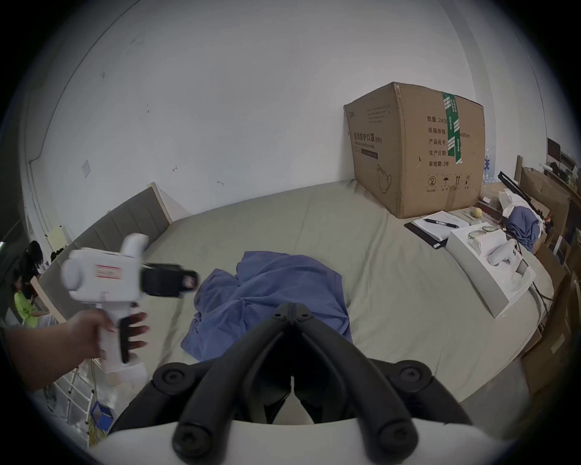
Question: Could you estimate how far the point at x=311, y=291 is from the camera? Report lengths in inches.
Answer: 13.4

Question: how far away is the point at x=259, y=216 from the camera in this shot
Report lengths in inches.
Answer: 33.9

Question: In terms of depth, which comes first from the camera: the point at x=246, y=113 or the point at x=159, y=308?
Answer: point at x=159, y=308

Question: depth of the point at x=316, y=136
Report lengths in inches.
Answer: 38.1

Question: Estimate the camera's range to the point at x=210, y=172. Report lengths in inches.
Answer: 42.5

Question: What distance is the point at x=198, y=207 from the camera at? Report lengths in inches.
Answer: 47.9

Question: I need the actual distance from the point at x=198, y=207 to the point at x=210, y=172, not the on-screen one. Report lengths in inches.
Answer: 12.0

